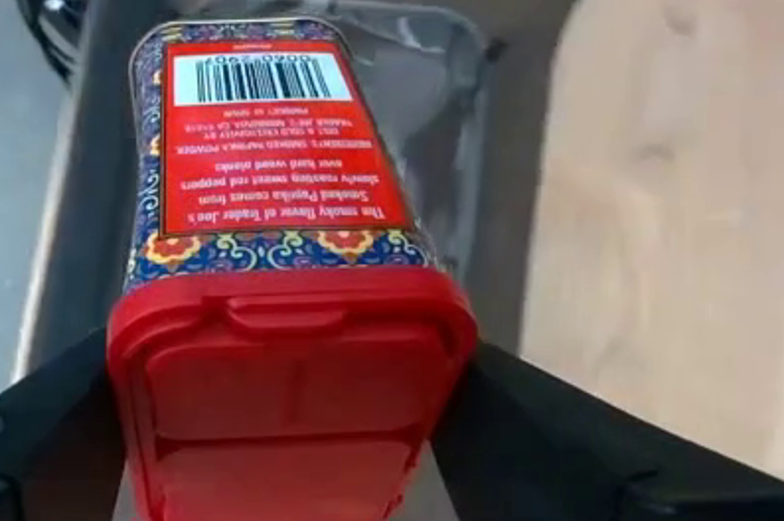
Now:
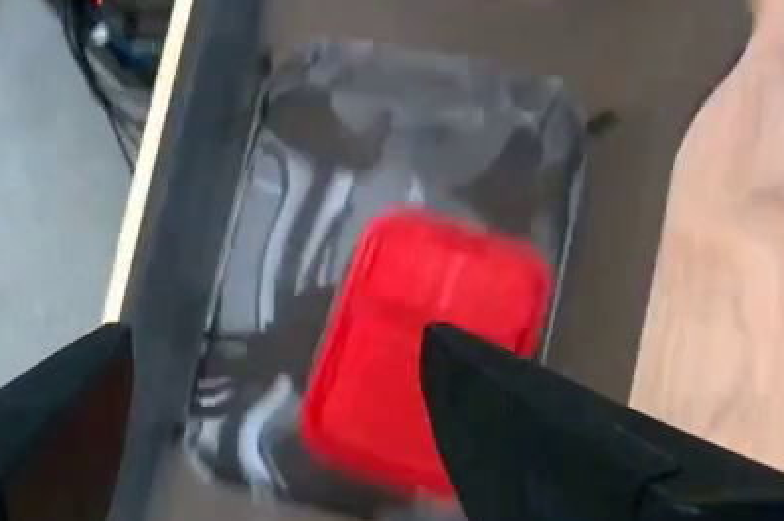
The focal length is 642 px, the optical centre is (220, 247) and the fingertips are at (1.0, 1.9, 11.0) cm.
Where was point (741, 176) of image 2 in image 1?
[630, 132]
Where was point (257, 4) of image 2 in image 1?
out of view
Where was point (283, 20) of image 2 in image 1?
out of view
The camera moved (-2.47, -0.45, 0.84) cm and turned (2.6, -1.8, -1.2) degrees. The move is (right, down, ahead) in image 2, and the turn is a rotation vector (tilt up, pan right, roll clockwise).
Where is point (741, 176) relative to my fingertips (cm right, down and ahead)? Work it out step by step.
Match in image 1: (630, 132)
Lens distortion: small
With the camera's turn undone = (630, 132) rotated by (-2.6, 1.8, 1.2) degrees = (658, 169)
Disparity in x = 658 - 741 = -83 px
Pixels from centre = 658 - 220 = 438 px
Depth = (focal length * move right - pixels from centre * move ahead) / disparity = (642 * (-2.47) - 438 * 0.84) / (-83) = (-1585.74 - 367.92) / (-83) = -1953.66 / (-83) = 23.5 cm
Right of the camera: about 19.4 cm
Down from the camera: about -2.6 cm
Offset = (right, down, depth) - fingertips = (19.4, -2.6, 23.5) - (1.0, 1.9, 11.0) = (18.4, -4.5, 12.5) cm
Between the fingers? no
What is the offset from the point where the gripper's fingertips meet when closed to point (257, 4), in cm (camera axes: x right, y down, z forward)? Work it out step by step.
Match in image 1: out of view, so can't triangulate
Depth by eye: about 22.6 cm
Right of the camera = (x - centre x) * depth / focal length = (257 - 220) * 22.6 / 642 = 1.3 cm
Down from the camera = (y - centre y) * depth / focal length = (4 - 247) * 22.6 / 642 = -8.6 cm
Offset = (right, down, depth) - fingertips = (1.3, -8.6, 22.6) - (1.0, 1.9, 11.0) = (0.3, -10.5, 11.6) cm
Between the fingers? no
